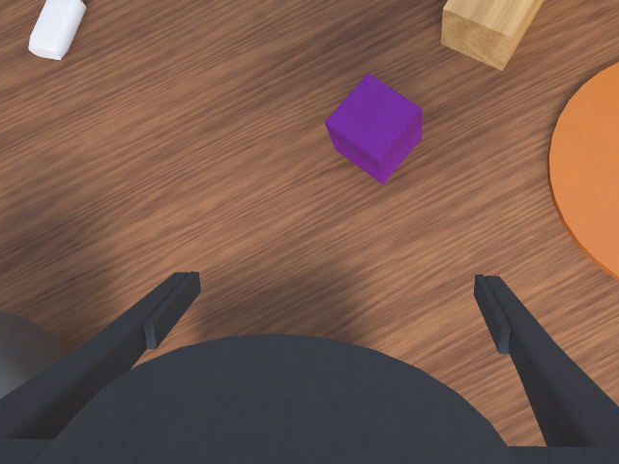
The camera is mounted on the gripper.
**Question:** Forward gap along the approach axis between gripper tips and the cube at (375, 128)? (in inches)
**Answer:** 2.5 inches

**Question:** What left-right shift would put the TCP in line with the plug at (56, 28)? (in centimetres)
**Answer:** left 14.1 centimetres

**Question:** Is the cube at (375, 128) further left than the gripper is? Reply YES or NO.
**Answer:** NO

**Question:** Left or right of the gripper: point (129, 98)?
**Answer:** left

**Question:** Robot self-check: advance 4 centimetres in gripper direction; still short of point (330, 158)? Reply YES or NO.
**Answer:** YES

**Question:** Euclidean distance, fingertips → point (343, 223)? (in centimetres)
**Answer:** 7.1 centimetres

